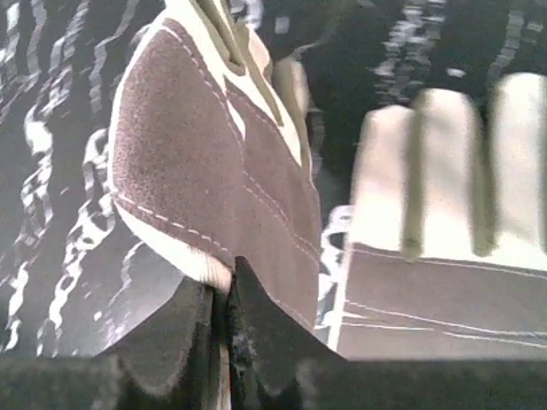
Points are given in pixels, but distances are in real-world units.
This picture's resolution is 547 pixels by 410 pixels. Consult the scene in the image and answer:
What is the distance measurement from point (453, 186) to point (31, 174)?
26.9 centimetres

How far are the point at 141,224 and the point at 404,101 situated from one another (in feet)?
0.70

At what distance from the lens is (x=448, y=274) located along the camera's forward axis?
0.894 ft

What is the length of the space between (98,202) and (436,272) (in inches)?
8.25

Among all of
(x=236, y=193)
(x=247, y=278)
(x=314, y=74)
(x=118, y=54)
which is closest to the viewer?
(x=247, y=278)

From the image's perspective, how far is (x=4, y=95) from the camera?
0.36 metres

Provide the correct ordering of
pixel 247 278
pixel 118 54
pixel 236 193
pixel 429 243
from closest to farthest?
pixel 247 278
pixel 236 193
pixel 429 243
pixel 118 54

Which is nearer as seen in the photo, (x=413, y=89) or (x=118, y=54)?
(x=413, y=89)

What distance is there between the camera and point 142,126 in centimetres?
12.8

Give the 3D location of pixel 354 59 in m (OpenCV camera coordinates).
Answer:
(0.046, -0.083, 0.303)

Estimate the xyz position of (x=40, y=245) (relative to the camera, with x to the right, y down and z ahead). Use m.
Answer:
(-0.157, 0.028, 0.344)

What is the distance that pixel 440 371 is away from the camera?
34 mm

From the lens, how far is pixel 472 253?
27.1cm

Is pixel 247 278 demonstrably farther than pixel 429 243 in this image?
No

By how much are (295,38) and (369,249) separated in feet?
0.43

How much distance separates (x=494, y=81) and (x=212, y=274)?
0.22 metres

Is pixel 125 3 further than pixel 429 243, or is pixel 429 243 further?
pixel 125 3

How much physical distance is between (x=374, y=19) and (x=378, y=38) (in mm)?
11

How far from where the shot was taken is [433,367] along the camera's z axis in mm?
34

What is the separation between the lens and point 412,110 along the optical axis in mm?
282

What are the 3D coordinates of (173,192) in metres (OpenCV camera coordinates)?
(-0.025, -0.003, 0.129)

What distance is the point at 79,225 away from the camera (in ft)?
1.11

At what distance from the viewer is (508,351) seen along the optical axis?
0.857 ft
